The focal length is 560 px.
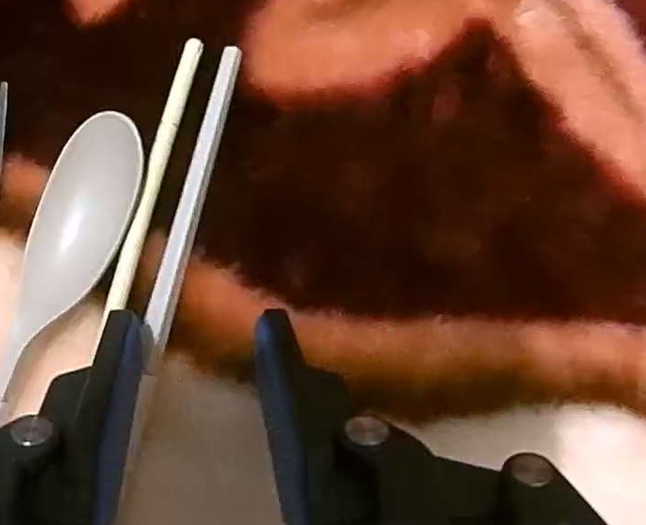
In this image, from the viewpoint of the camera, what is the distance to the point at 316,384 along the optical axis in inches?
3.97

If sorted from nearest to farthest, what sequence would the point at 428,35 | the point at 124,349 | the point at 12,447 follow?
the point at 12,447 → the point at 124,349 → the point at 428,35

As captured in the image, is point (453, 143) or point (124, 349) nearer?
point (124, 349)

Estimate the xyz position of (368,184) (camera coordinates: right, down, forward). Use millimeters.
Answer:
(11, -19, 138)

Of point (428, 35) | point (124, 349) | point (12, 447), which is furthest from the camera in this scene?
point (428, 35)

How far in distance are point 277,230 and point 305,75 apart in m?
0.043

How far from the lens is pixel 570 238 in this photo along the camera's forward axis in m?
0.135

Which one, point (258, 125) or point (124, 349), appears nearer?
point (124, 349)

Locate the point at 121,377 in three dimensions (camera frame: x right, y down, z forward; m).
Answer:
(-0.036, 0.022, 0.097)

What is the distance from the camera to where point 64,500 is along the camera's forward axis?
68 millimetres

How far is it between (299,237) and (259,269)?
0.012 metres

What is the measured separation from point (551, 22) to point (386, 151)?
2.65 inches

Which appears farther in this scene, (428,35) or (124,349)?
(428,35)

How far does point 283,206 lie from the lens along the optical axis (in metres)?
0.137

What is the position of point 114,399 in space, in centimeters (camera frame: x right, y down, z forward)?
(-3.5, 2.5, 9.0)

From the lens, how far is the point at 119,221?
128 millimetres

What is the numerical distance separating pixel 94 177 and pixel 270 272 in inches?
1.99

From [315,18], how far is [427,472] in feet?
0.402

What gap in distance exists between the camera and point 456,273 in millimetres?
134

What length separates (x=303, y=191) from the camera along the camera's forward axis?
5.41 inches

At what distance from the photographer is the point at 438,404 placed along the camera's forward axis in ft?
0.419

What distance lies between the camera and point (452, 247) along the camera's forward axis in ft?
0.442
